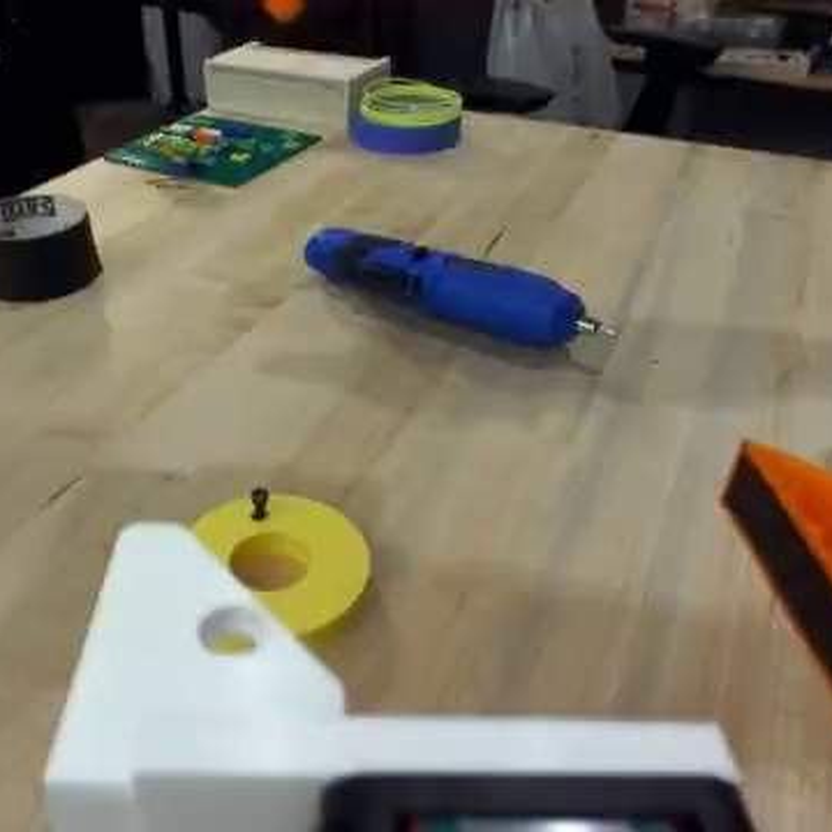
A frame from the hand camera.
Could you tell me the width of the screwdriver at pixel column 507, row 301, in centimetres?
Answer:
4.2
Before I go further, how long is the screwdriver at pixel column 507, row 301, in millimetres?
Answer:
224
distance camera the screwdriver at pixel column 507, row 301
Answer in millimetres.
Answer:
534
